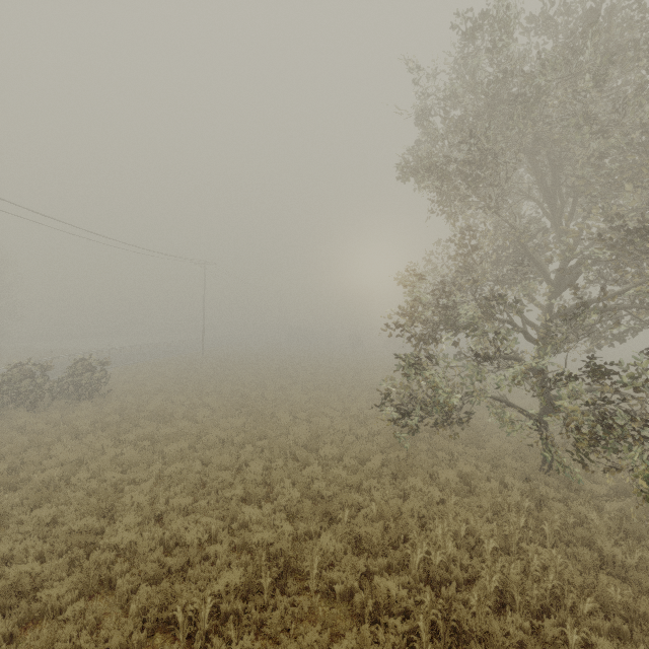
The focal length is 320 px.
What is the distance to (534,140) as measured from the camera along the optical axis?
9.95 m

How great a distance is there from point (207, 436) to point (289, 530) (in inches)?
263

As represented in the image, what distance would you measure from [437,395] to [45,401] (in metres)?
21.1

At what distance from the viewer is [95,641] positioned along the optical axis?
17.4 ft

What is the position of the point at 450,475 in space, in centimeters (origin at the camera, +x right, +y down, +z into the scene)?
(399, 476, 1026)

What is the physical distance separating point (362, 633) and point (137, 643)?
366cm

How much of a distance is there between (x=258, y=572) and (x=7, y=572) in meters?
4.79

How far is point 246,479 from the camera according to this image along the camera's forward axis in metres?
10.0

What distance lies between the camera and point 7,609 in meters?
5.84

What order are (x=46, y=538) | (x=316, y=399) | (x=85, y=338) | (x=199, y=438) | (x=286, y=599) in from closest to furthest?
(x=286, y=599), (x=46, y=538), (x=199, y=438), (x=316, y=399), (x=85, y=338)

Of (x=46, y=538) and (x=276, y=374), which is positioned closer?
(x=46, y=538)

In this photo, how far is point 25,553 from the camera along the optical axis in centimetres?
698

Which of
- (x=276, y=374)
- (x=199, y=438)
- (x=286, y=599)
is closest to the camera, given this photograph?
(x=286, y=599)

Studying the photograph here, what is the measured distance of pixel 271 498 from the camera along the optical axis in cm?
956

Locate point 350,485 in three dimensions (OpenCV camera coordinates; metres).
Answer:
(0.80, 4.98, 10.05)

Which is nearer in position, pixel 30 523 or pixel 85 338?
pixel 30 523

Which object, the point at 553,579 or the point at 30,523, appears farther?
the point at 30,523

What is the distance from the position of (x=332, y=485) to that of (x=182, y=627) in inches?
208

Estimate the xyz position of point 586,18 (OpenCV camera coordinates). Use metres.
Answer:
(6.77, -7.90, 8.38)

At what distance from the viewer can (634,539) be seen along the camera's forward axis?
789cm

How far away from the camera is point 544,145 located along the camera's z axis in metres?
9.88

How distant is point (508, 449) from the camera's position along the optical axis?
1290 centimetres
